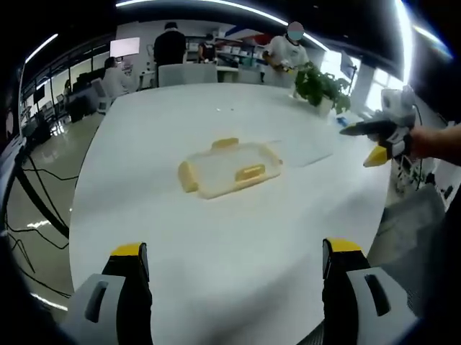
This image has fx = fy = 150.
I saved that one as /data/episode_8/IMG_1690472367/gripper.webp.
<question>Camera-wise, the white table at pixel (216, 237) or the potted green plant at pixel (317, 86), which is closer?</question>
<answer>the white table</answer>
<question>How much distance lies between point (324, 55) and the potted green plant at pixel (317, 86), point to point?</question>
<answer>5.091 m</answer>
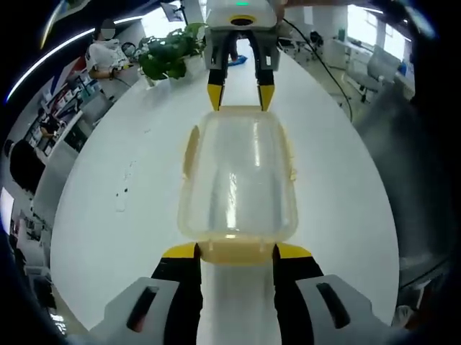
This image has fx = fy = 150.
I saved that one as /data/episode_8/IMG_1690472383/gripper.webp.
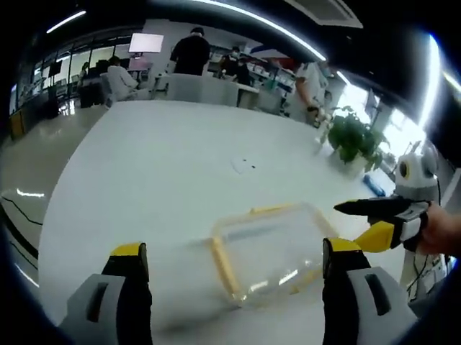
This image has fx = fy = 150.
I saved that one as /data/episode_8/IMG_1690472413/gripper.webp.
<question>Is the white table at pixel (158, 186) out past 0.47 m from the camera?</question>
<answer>no</answer>
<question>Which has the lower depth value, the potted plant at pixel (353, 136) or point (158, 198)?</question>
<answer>point (158, 198)</answer>
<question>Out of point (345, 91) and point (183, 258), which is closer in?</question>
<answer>point (183, 258)</answer>
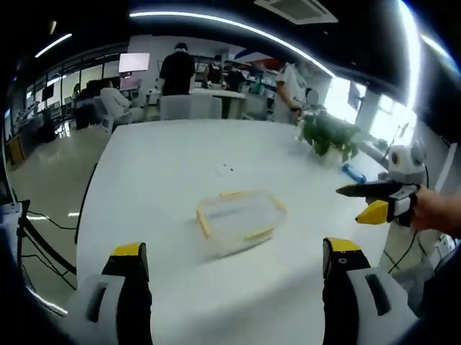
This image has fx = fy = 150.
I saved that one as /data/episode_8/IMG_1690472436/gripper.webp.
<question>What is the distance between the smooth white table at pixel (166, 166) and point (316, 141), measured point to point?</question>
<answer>0.731 m</answer>
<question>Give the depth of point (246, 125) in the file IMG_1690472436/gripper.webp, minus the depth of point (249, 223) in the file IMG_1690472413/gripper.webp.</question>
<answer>0.773 m</answer>
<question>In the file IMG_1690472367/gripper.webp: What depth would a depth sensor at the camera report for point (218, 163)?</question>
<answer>0.294 m</answer>
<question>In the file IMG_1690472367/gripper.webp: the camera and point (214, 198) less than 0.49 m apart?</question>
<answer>yes</answer>
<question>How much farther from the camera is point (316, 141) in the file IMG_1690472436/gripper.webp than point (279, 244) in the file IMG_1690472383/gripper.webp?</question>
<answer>0.631 m</answer>
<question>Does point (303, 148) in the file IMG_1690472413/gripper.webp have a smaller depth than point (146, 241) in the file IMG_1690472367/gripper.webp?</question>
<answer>no</answer>
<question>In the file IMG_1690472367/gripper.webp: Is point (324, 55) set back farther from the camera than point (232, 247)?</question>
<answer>yes</answer>
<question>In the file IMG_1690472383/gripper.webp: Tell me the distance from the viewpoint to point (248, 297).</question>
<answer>0.162 m</answer>
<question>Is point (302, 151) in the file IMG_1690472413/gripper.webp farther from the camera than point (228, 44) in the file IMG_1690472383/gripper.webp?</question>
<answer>yes</answer>
